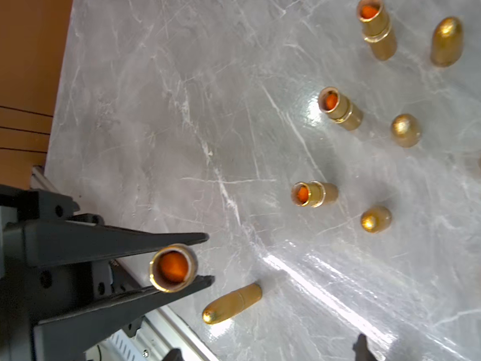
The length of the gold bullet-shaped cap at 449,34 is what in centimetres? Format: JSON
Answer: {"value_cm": 3.4}
